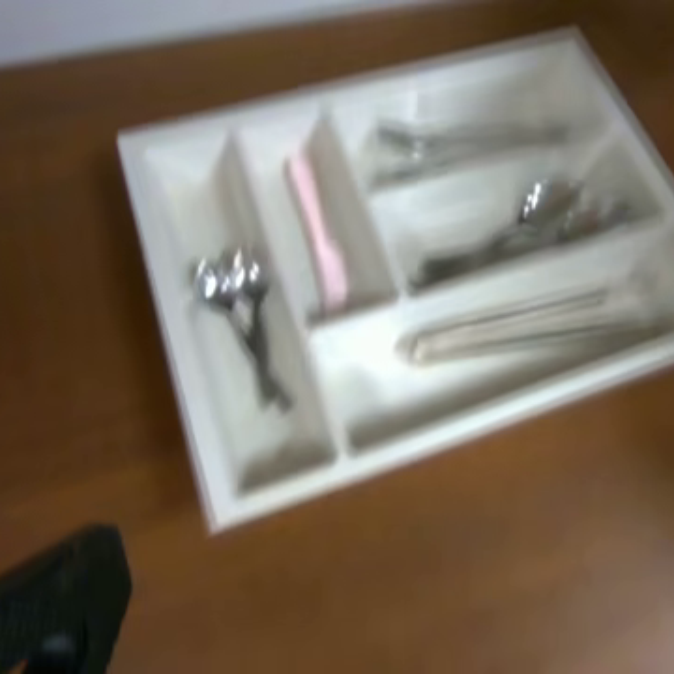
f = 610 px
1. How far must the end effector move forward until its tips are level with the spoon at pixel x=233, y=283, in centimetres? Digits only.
38.3
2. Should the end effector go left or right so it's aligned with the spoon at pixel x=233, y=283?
left
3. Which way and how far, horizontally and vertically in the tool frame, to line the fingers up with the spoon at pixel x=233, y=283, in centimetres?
left by 14.8; down by 10.2
